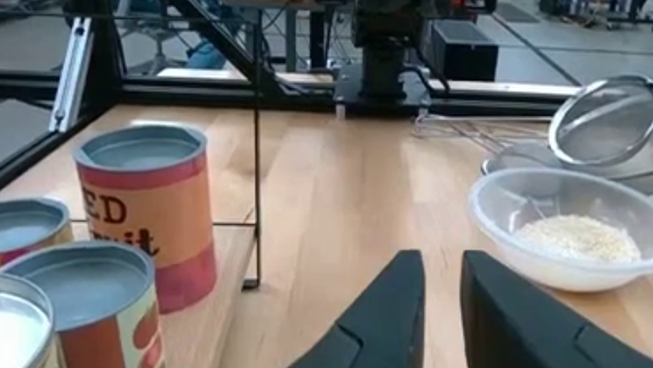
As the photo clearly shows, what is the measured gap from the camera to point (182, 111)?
764mm

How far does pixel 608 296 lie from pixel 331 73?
0.592 meters

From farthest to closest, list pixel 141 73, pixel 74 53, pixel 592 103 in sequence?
pixel 141 73 → pixel 74 53 → pixel 592 103

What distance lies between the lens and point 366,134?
693 millimetres

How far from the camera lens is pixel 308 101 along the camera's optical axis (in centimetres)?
76.5

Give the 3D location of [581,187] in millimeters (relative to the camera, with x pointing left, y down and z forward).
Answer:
(-223, 3, 474)

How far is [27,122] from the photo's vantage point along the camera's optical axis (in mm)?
747

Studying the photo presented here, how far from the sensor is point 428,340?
355mm

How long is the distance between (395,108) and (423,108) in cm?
3.8

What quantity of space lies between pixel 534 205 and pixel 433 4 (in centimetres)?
20.8

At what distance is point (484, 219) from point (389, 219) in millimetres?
108

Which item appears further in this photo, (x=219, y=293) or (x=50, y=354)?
(x=219, y=293)

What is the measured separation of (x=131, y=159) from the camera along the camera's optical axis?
307 mm

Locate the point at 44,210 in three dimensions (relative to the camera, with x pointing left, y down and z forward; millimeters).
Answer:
(159, 15, 345)

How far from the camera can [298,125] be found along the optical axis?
717 millimetres

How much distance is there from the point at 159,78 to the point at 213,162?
27.8cm

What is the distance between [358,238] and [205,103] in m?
0.393

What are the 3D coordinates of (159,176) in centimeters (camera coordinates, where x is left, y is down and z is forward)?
(7.9, -0.3, 28.3)

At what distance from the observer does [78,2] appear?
734 mm

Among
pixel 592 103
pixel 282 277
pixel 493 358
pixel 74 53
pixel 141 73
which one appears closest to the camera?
pixel 493 358

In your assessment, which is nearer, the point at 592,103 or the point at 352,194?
the point at 352,194

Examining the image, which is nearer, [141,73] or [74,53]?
[74,53]

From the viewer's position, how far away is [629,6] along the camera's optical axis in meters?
4.887
